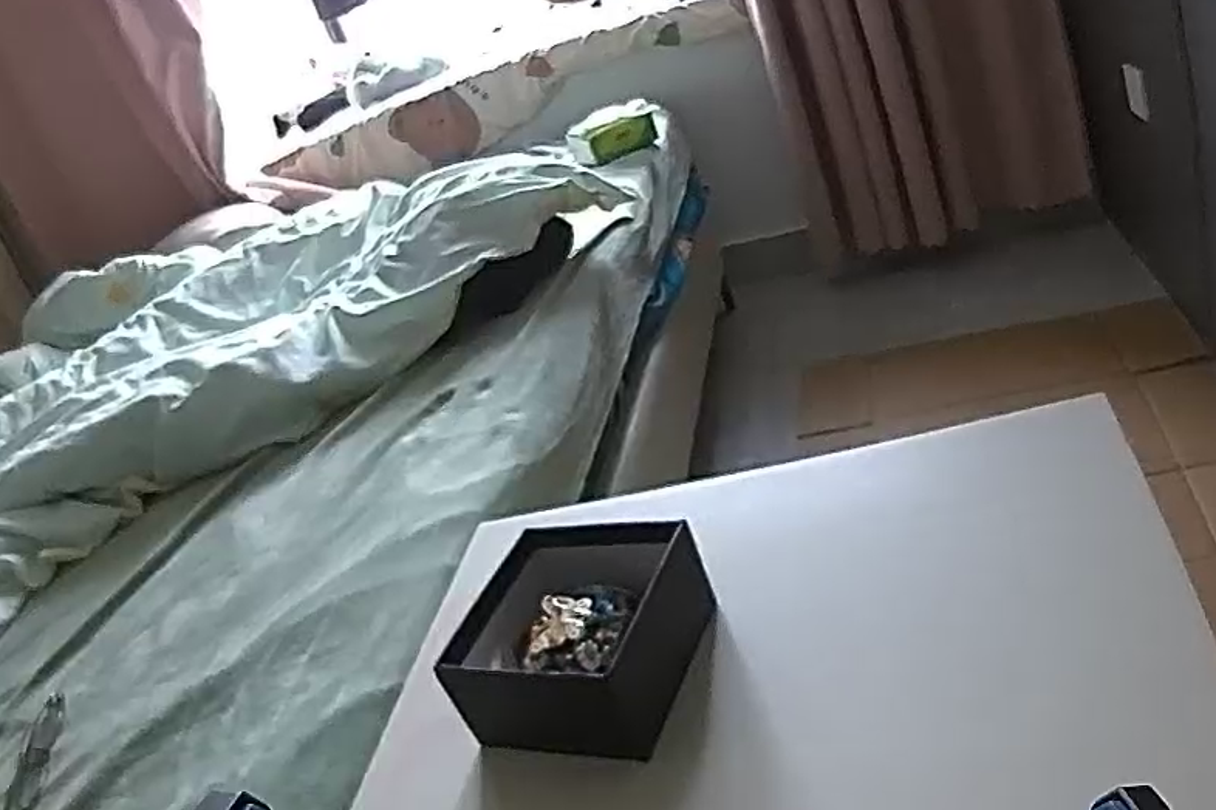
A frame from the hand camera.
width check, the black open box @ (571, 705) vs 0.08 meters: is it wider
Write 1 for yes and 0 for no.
1
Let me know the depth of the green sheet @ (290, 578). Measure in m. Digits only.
0.718
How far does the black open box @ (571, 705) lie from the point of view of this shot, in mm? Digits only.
441
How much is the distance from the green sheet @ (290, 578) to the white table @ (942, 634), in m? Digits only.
0.513
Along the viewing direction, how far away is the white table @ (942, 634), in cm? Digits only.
45.0
